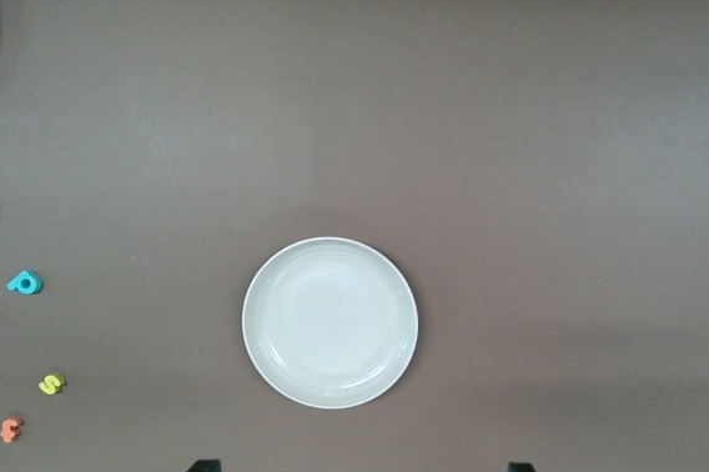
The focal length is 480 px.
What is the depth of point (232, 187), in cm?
54.3
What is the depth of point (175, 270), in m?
0.56
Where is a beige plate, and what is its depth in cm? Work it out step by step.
Location: (330, 322)
Edges: (241, 323), (418, 323)
Apparent size = 418 - 241 = 177 px
Actual size ~ 20.0 cm
Distance = focal length * actual size / apparent size = 480 * 20.0 / 177 = 54.2 cm
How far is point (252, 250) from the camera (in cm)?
55.4
